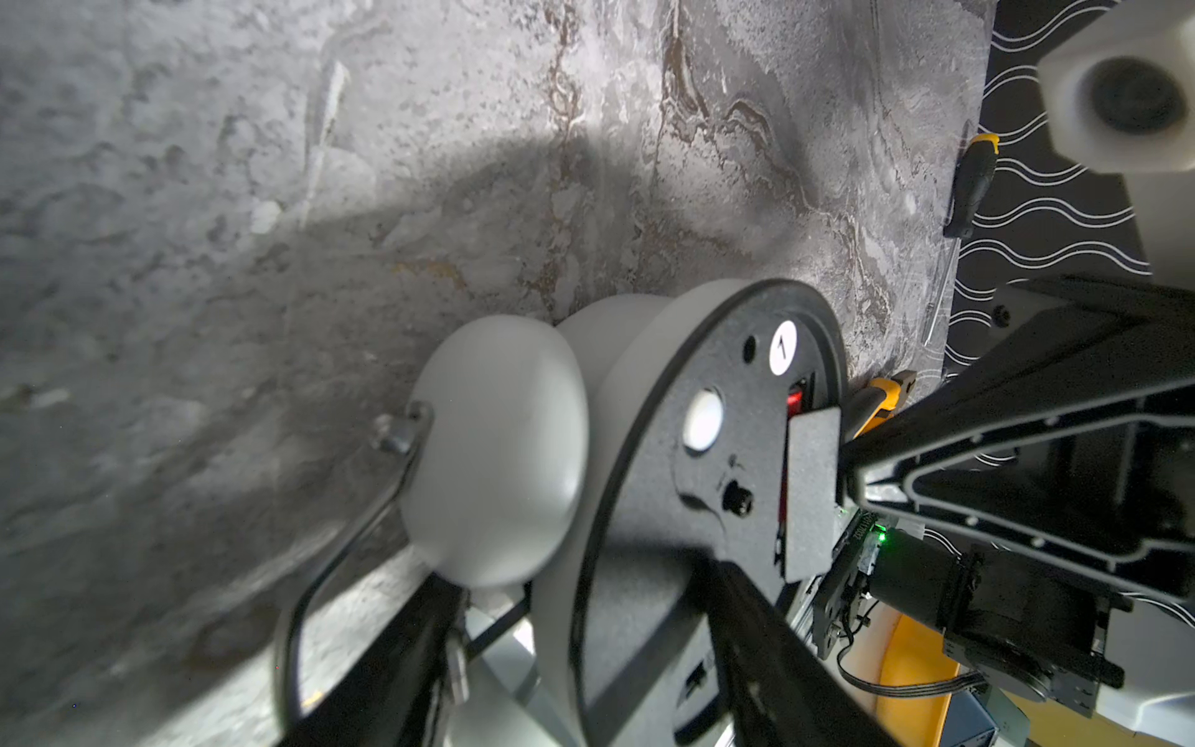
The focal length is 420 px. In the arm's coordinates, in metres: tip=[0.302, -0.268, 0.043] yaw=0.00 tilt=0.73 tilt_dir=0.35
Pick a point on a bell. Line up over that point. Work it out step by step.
Bell: pixel (497, 452)
Where the gripper would land: (589, 590)
Offset right in the image ~ -0.023 m
Offset up in the image ~ 0.041 m
Image right, in the arm's axes = (cos(yaw), sin(yaw)) = (cos(0.00), sin(0.00)) = (1.000, 0.000)
Image up, in the arm's axes = (-sin(yaw), cos(yaw)) = (0.000, 1.000)
Move = offset right * image right + offset up * image up = -0.023 * (1.000, 0.000) + 0.041 * (0.000, 1.000) = (-0.023, 0.041) m
New position = tip + move = (0.302, -0.268) + (-0.023, 0.041) = (0.279, -0.227) m
Length of the move = sqrt((-0.023)**2 + 0.041**2) = 0.047 m
Lined up before moving (within 0.02 m)? 0.047 >= 0.02, so no
